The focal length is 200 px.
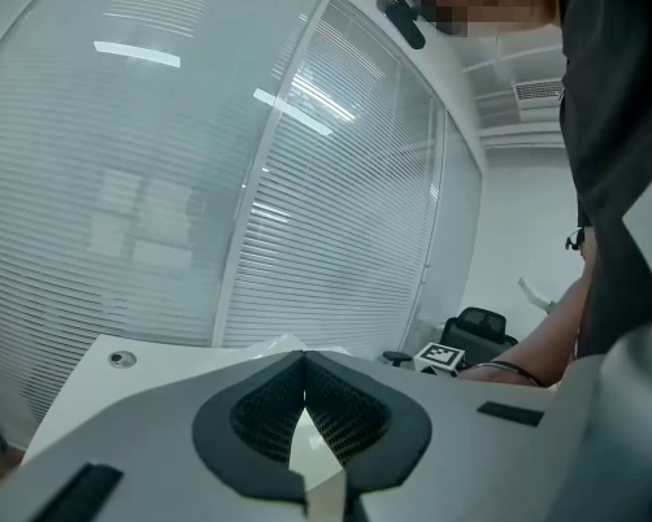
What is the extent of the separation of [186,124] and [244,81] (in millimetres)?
226

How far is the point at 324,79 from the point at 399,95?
50.7cm

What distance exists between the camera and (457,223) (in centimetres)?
142.0

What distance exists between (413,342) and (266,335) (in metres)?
1.10

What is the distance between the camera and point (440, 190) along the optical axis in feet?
3.79

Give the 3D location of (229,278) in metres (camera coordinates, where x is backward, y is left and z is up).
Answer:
(-0.513, 0.273, -0.051)

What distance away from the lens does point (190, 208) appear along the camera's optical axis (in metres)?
0.43

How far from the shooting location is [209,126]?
0.41 metres

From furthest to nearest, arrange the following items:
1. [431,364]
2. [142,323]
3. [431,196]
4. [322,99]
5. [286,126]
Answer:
[431,196], [322,99], [286,126], [142,323], [431,364]

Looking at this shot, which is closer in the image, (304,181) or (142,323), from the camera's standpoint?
(142,323)

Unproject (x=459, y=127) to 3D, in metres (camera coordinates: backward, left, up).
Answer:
(-1.272, -1.105, 1.053)

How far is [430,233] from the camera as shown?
45.37 inches

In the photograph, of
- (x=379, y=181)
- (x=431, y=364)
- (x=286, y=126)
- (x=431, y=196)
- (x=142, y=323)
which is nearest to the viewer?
(x=431, y=364)

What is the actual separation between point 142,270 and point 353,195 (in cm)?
73.9

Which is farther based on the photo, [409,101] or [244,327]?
[409,101]

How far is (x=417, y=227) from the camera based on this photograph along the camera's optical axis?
105.1 centimetres

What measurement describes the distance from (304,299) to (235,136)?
56.6cm

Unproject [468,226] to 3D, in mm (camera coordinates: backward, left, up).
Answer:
(-1595, -1288, 301)

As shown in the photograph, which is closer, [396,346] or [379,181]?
[379,181]

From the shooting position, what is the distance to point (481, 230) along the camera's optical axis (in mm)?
1790

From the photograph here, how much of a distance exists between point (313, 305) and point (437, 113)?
4.809 ft

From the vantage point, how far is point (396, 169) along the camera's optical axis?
87.3 cm

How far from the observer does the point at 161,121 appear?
1.080 ft
